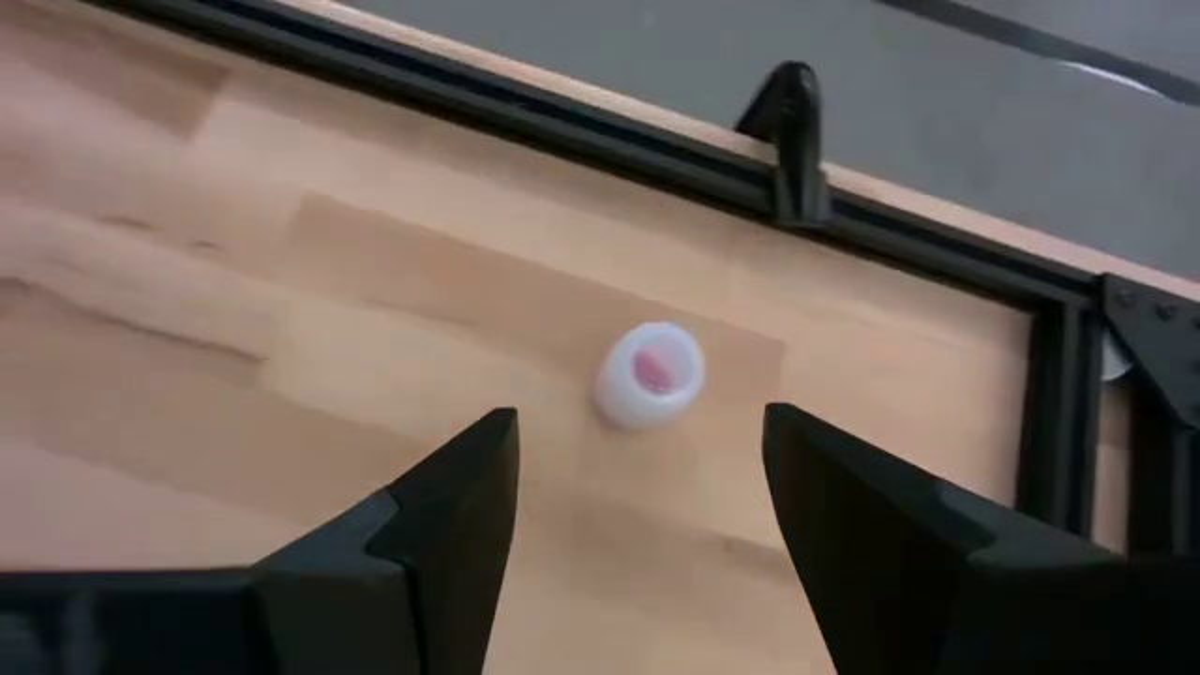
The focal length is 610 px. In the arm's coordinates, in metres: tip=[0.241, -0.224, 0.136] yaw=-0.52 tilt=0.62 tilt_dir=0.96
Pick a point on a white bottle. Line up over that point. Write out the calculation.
White bottle: pixel (634, 385)
Going straight down, the gripper lands at: (597, 468)
Offset right in the picture ≈ 0.012 m
Offset up in the picture ≈ 0.030 m
Picture right, in the arm's axes = (cos(yaw), sin(yaw)) = (cos(-0.52), sin(-0.52)) = (0.868, -0.497)
Picture up, in the arm's axes = (-sin(yaw), cos(yaw)) = (0.497, 0.868)
Move = offset right · picture right + offset up · picture up = 0.012 · (0.868, -0.497) + 0.030 · (0.497, 0.868) = (0.025, 0.020) m
Target = tip + move = (0.241, -0.224) + (0.025, 0.020) = (0.266, -0.204) m
Distance to move = √(0.025² + 0.020²) = 0.032 m
Lined up to begin with (within 0.02 m)? 0.032 ≥ 0.02, so no
